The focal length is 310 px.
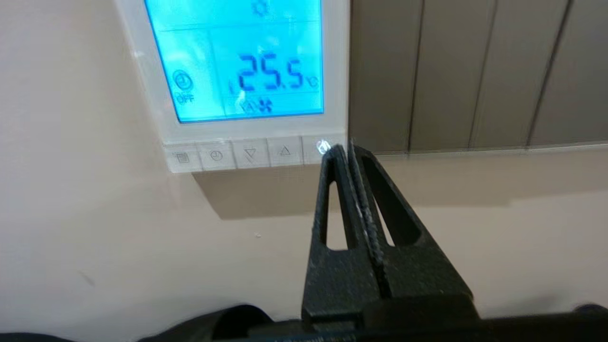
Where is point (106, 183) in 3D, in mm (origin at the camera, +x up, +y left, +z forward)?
(-5, 106, 160)

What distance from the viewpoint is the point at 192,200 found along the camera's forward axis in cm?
16.8

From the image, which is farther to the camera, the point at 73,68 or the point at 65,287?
the point at 65,287

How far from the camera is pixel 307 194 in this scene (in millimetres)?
169

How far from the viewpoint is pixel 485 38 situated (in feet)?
0.385

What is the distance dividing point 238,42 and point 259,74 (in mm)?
14

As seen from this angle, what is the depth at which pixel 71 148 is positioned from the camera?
5.84 inches

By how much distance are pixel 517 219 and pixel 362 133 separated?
0.126 m

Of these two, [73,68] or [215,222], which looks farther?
[215,222]

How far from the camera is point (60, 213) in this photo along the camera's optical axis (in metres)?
0.168

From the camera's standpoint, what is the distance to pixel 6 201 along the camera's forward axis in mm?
162

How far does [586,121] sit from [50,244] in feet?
0.945

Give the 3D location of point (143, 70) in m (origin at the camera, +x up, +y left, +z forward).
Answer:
(0.040, 0.062, 0.115)

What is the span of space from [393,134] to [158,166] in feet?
0.383

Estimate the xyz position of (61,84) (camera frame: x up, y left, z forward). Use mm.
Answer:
(39, 107, 132)

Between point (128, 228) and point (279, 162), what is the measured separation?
10.5cm

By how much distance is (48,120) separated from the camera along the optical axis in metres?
0.141

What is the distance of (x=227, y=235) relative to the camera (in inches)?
7.21

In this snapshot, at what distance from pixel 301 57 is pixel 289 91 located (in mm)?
14

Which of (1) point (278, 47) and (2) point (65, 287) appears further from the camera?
(2) point (65, 287)

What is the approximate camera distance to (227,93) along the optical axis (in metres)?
0.123
